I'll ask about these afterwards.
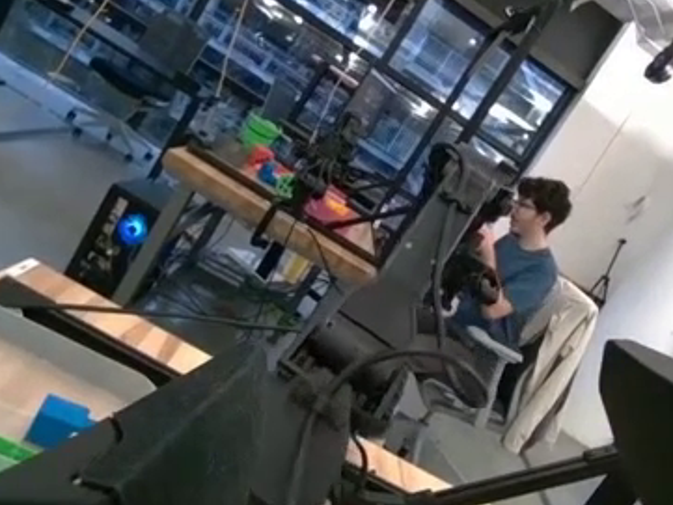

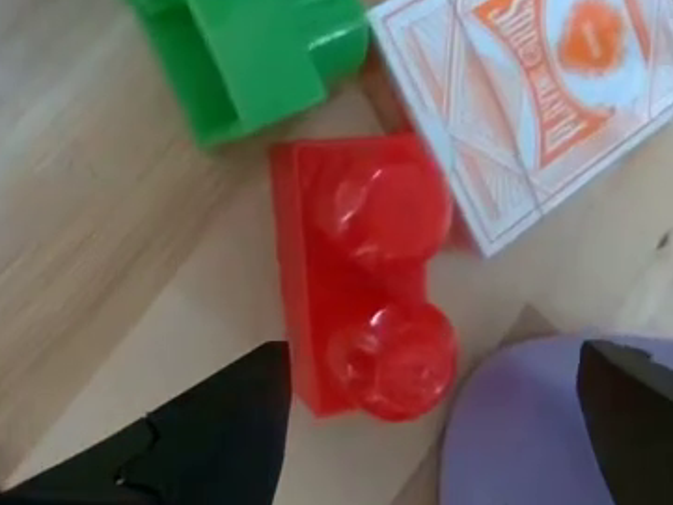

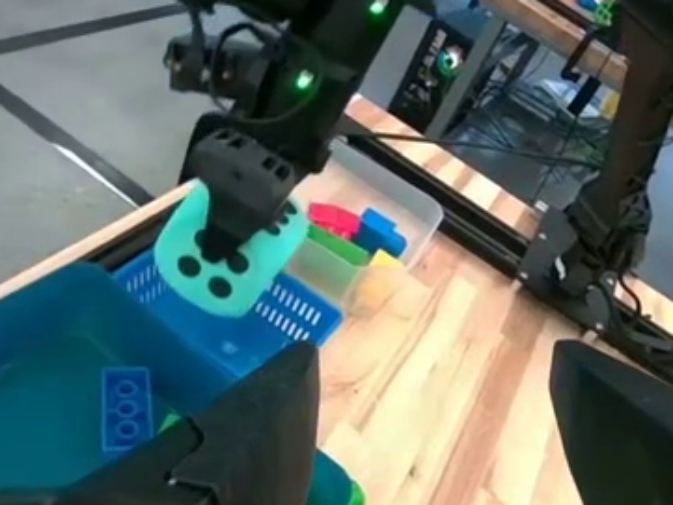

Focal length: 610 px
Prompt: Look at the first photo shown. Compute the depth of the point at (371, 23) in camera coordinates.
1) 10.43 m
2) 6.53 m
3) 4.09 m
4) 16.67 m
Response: 3)

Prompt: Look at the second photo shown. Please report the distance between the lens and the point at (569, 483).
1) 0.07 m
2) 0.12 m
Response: 2)

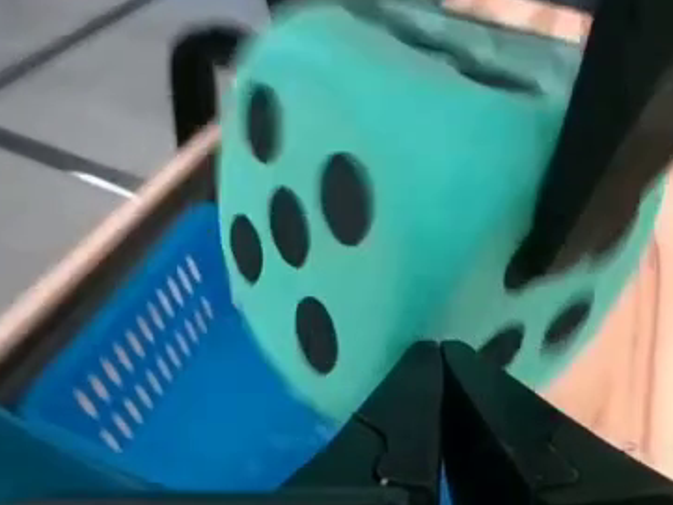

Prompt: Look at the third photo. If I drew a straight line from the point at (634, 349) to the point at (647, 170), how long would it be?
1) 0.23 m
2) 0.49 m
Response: 1)

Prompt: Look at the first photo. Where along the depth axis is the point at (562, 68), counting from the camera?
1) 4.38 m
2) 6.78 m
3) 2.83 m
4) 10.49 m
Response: 1)

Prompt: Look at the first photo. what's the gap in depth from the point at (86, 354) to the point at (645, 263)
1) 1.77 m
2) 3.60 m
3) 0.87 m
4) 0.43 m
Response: 2)

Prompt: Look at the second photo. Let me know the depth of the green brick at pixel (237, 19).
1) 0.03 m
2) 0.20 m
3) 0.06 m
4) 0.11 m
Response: 4)

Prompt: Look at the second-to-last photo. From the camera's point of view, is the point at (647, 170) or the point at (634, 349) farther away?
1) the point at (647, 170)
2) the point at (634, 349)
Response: 2)

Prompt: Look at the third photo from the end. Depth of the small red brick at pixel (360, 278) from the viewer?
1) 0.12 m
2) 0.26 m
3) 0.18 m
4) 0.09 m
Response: 1)

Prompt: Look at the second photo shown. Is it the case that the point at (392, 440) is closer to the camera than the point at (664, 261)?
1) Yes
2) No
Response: 1)

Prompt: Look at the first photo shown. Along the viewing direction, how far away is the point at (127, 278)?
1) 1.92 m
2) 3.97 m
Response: 1)

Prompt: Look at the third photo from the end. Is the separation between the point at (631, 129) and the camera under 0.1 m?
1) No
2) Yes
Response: 1)

